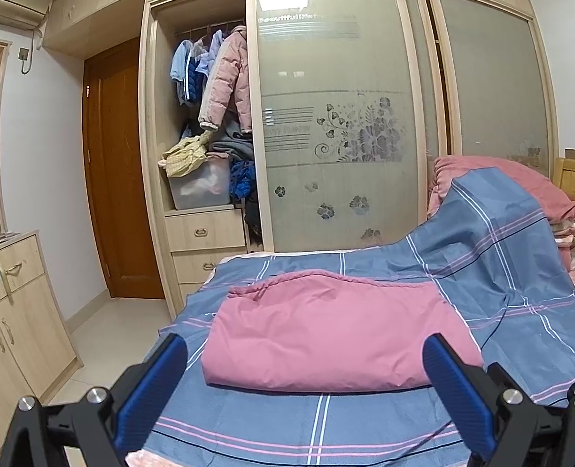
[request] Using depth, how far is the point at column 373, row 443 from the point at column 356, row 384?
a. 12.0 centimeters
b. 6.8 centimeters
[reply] a
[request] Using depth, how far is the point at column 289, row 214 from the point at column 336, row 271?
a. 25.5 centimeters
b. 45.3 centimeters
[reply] b
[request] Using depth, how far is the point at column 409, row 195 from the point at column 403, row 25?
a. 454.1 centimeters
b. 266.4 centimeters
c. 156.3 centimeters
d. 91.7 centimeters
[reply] d
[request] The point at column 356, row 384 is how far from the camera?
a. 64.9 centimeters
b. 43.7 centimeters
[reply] b
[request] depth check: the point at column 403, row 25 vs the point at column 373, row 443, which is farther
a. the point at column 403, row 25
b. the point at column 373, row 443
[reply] a
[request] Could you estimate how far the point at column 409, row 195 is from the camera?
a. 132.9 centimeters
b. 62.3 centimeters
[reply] a
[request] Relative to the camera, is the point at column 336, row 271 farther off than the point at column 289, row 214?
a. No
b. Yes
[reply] a
